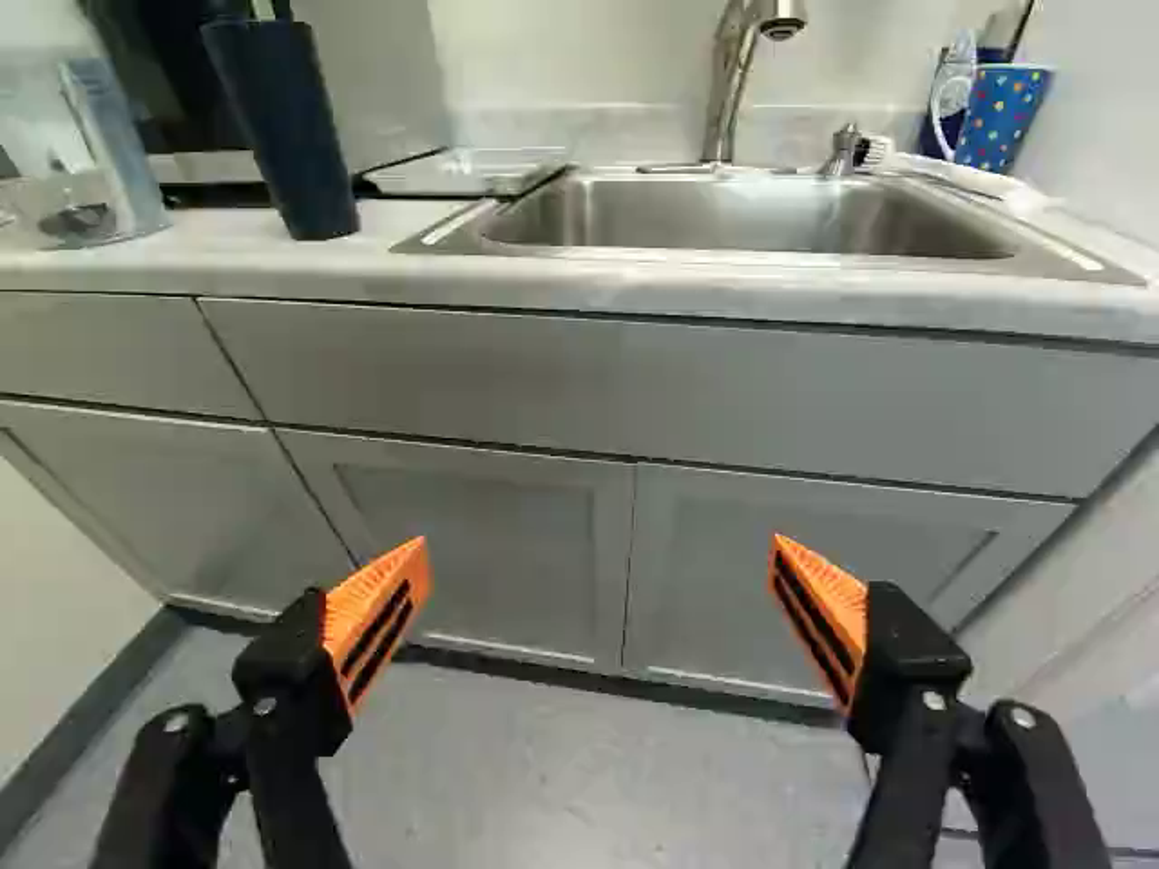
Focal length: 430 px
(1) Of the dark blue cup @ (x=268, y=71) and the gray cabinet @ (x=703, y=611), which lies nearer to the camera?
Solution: dark blue cup
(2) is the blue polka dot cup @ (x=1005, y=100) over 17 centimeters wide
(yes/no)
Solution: No
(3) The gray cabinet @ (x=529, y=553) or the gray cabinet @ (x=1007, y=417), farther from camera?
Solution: gray cabinet @ (x=529, y=553)
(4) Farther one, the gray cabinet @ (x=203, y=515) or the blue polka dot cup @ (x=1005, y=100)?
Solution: gray cabinet
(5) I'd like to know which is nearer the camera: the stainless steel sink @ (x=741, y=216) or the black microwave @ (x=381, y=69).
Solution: black microwave
